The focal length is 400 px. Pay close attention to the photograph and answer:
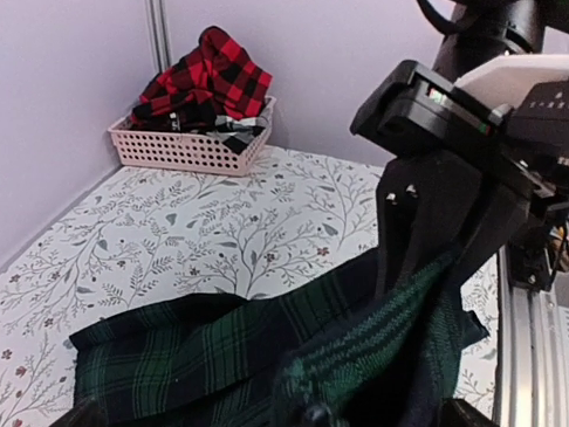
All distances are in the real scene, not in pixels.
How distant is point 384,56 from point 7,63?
0.644 metres

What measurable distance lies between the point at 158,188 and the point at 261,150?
22.3cm

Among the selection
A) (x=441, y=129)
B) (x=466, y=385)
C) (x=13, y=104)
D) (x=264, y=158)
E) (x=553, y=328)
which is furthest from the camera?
(x=264, y=158)

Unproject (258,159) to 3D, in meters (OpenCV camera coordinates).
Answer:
(-0.051, -0.104, 0.769)

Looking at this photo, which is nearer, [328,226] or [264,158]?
[328,226]

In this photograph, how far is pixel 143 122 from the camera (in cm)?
71.3

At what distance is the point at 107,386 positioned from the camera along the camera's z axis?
1.200ft

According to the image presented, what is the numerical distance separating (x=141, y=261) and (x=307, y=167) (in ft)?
1.156

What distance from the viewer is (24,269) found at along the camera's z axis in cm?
52.5

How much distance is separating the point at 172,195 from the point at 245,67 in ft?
0.904

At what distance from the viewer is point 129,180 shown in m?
0.716

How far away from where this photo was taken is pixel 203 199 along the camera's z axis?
0.664 metres

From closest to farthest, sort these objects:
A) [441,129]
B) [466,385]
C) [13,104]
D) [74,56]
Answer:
[441,129]
[466,385]
[13,104]
[74,56]

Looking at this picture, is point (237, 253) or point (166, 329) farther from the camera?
point (237, 253)

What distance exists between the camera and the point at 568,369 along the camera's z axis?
38.0cm

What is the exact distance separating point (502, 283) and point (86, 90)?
765 mm

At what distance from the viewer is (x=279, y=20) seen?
28.20 inches

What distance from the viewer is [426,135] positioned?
0.141 m

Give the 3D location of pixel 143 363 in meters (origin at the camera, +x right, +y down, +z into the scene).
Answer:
(-0.153, 0.163, 0.394)

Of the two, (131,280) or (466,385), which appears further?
(131,280)

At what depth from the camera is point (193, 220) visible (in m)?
0.621

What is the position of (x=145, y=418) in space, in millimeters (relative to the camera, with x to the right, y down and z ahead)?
(-137, 203, 344)

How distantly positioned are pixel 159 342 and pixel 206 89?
457 mm
